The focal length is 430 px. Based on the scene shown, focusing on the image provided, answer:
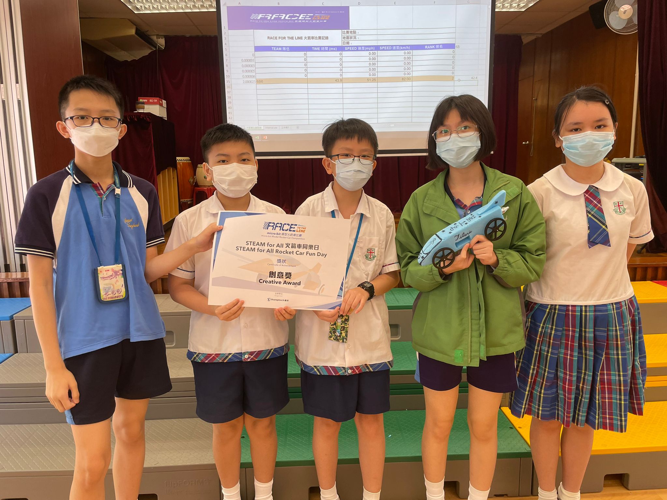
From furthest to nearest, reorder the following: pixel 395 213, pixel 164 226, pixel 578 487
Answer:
pixel 395 213 > pixel 164 226 > pixel 578 487

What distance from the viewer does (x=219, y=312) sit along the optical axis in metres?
1.29

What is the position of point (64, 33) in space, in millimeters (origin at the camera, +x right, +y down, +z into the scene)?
(-1967, -1587, 3154)

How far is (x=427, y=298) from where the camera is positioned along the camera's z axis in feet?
4.62

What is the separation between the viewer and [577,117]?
4.56 ft

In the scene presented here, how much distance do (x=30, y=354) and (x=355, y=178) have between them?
6.88ft

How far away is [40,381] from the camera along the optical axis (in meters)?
1.99

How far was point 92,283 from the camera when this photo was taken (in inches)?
48.4

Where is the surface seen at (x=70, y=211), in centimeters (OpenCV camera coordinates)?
(-74, -11, 121)

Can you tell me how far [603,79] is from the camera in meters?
5.66

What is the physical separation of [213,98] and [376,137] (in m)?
5.99

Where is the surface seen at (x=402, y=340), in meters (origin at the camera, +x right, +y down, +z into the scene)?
(0.38, 0.51, 2.42)

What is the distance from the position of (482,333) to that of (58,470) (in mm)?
1708

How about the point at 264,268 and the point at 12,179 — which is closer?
the point at 264,268

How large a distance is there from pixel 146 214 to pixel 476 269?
1054 millimetres

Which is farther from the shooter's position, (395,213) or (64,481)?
(395,213)

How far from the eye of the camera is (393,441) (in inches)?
72.2

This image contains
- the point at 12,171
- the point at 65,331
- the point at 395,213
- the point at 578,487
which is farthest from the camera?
the point at 395,213

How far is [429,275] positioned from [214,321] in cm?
70

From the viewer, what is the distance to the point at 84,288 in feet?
4.02

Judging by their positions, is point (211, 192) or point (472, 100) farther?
point (211, 192)

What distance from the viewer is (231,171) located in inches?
53.2

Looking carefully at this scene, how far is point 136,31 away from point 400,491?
6.42 m
